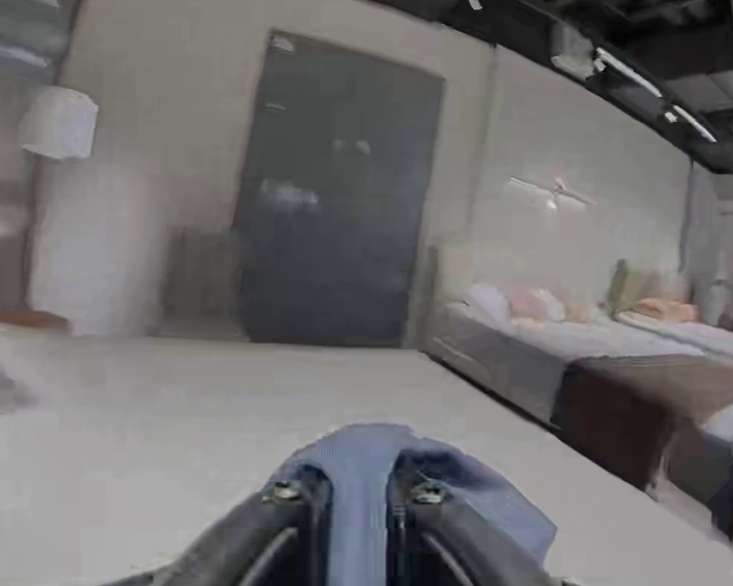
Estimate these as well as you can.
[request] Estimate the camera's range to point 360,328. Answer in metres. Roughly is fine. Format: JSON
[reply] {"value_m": 3.3}
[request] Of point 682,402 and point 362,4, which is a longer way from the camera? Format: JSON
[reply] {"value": "point 362,4"}
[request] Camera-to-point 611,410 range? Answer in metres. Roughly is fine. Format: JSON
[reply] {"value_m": 1.6}
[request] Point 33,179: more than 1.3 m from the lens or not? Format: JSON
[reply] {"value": true}
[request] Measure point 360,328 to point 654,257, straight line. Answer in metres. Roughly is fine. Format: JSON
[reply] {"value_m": 3.8}
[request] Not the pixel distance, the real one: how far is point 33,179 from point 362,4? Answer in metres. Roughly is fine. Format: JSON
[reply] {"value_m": 2.6}
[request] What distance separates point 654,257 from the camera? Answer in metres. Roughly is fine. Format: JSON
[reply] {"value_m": 4.4}
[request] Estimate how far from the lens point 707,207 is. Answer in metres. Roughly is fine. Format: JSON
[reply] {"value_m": 4.8}
